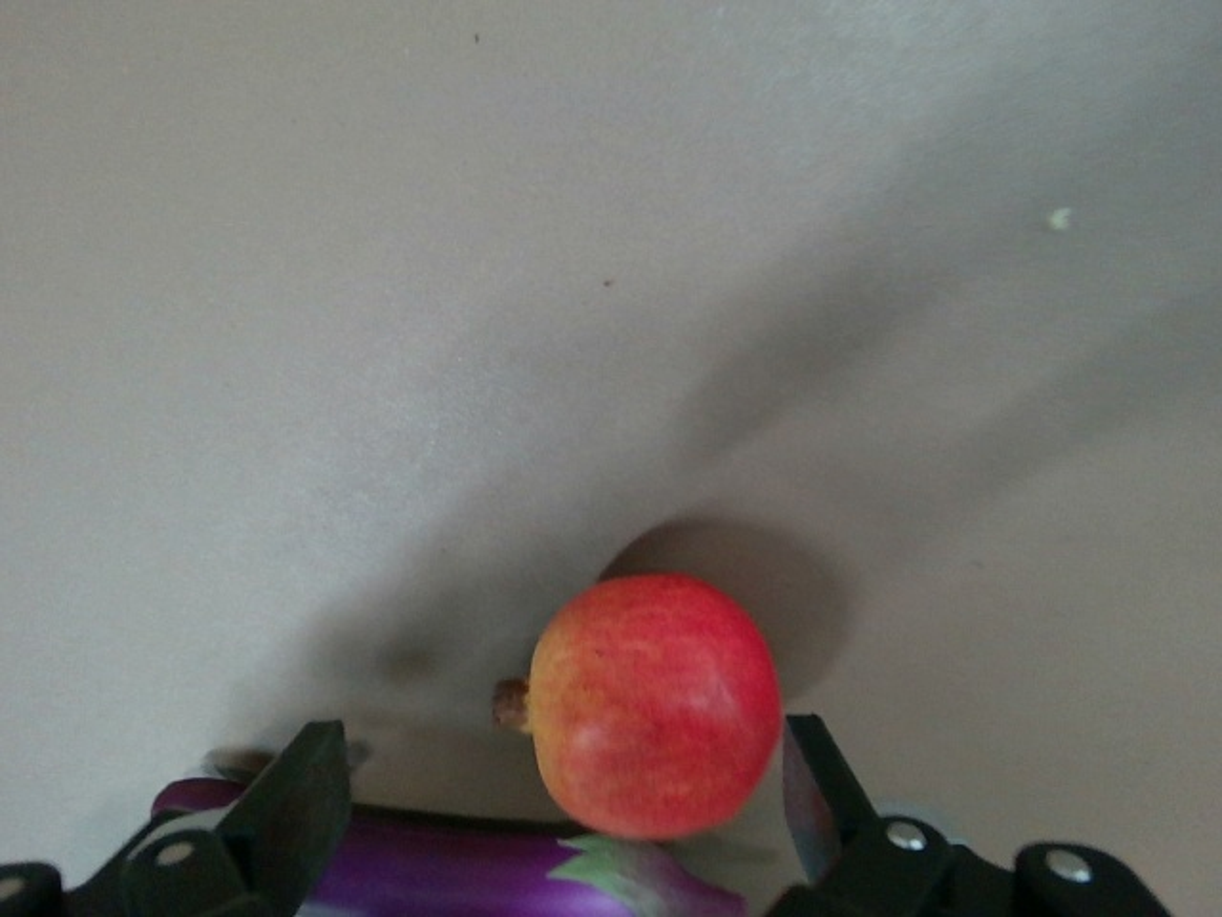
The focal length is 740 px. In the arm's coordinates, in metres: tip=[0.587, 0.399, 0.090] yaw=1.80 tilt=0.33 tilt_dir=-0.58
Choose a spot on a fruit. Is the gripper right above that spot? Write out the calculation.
Fruit: pixel (653, 707)
Spot straight below the gripper: (620, 609)
Error right in the image: about 0.014 m
Error up in the image: about -0.016 m
Image right, in the arm's axes = (cos(yaw), sin(yaw)) = (cos(1.80), sin(1.80)) = (-0.227, 0.974)
Image up, in the arm's axes = (-sin(yaw), cos(yaw)) = (-0.974, -0.227)
Move = error right * image right + error up * image up = 0.014 * (-0.227, 0.974) + (-0.016) * (-0.974, -0.227) = (0.012, 0.017) m
Target = tip + move = (0.587, 0.399) + (0.012, 0.017) = (0.599, 0.416) m
Distance to move = sqrt(0.012^2 + 0.017^2) = 0.021 m
Lined up (within 0.02 m)? 0.021 >= 0.02, so no
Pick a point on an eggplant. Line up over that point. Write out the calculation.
Eggplant: pixel (440, 872)
Spot straight below the gripper: (620, 609)
Error right in the image: about -0.074 m
Error up in the image: about -0.133 m
Image right, in the arm's axes = (cos(yaw), sin(yaw)) = (cos(1.80), sin(1.80)) = (-0.227, 0.974)
Image up, in the arm's axes = (-sin(yaw), cos(yaw)) = (-0.974, -0.227)
Move = error right * image right + error up * image up = -0.074 * (-0.227, 0.974) + (-0.133) * (-0.974, -0.227) = (0.146, -0.042) m
Target = tip + move = (0.587, 0.399) + (0.146, -0.042) = (0.733, 0.357) m
Distance to move = sqrt(0.146^2 + (-0.042)^2) = 0.152 m
Already lined up (within 0.02 m)? 0.152 >= 0.02, so no
